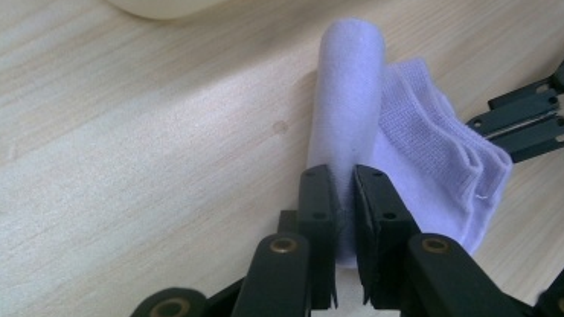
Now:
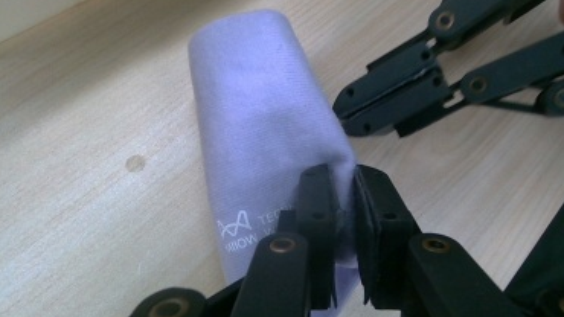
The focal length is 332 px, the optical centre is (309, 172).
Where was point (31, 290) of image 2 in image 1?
[192, 220]
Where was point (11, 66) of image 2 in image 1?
[195, 32]
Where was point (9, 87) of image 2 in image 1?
[192, 49]
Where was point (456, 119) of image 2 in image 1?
hidden
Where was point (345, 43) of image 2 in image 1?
[444, 55]
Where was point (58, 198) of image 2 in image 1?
[219, 147]
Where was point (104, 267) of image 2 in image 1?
[248, 211]
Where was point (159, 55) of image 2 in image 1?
[305, 41]
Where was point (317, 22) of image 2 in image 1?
[425, 34]
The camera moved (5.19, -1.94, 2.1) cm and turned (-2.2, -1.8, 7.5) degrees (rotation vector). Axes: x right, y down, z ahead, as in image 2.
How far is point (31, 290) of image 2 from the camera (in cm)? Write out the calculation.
Same point in image 1: (192, 220)
Lens distortion: small
Corrected for the turn = (192, 220) rotated by (2.2, 1.8, -7.5) degrees = (210, 221)
Disparity in x = 210 − 31 = 179 px
Pixels from centre = 210 − 309 = -99 px
Depth = (focal length × move right − pixels from centre × move ahead) / disparity = (332 × 5.19 − (-99) × 2.1) / 179 = (1723.08 − (-207.9)) / 179 = 1930.98 / 179 = 10.8 cm
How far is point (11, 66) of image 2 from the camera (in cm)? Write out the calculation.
Same point in image 1: (195, 32)
Lens distortion: small
Corrected for the turn = (195, 32) rotated by (2.2, 1.8, -7.5) degrees = (187, 34)
Disparity in x = 187 − 11 = 176 px
Pixels from centre = 187 − 309 = -122 px
Depth = (focal length × move right − pixels from centre × move ahead) / disparity = (332 × 5.19 − (-122) × 2.1) / 176 = (1723.08 − (-256.2)) / 176 = 1979.28 / 176 = 11.2 cm
